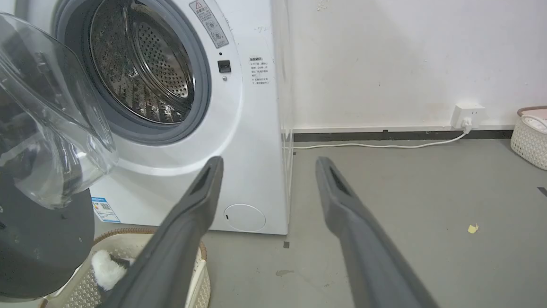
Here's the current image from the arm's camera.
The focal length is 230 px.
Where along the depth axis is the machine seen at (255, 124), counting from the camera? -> Around 0.453 metres.
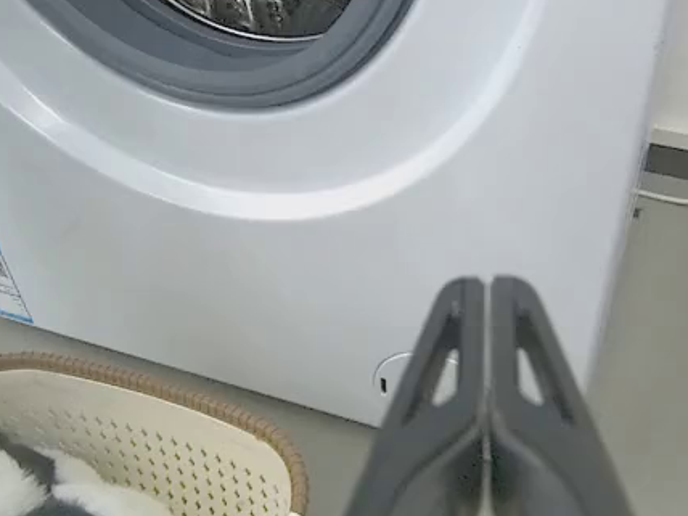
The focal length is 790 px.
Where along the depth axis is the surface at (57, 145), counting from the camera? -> Around 0.626 metres.
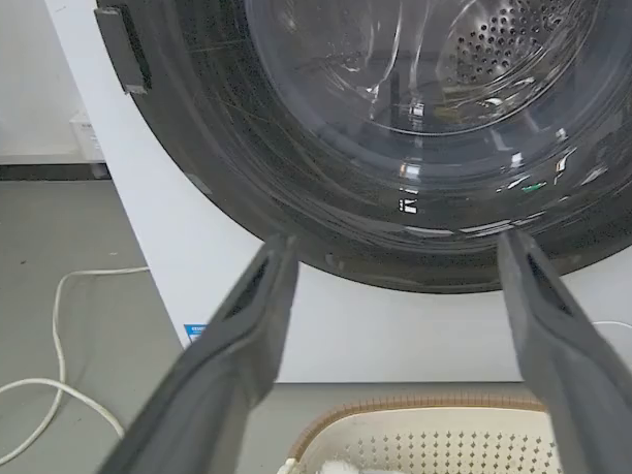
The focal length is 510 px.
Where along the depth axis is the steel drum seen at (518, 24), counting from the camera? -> Around 0.387 metres.
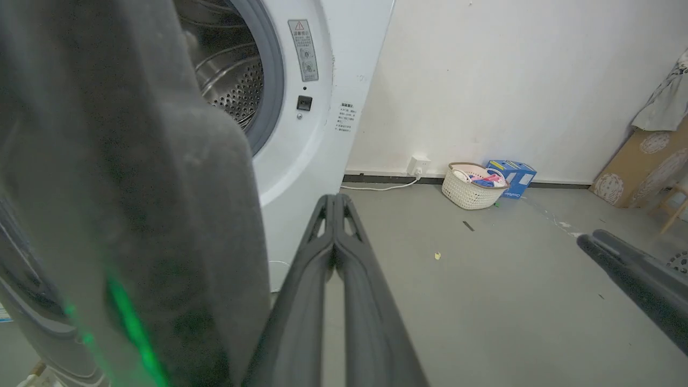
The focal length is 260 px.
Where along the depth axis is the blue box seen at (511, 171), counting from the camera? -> Around 1.410 metres.
